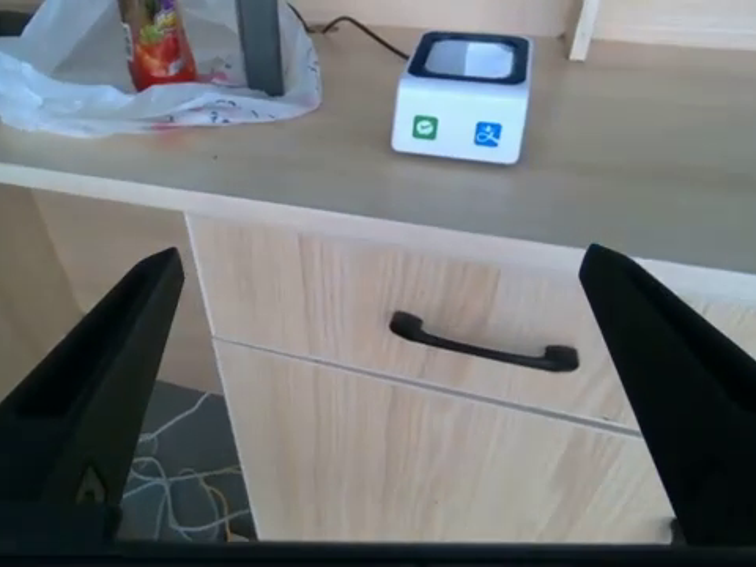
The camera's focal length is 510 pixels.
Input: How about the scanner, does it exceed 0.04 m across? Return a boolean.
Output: true
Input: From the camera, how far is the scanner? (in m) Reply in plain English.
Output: Approximately 0.355 m.
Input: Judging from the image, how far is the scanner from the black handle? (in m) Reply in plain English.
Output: They're about 0.178 m apart.
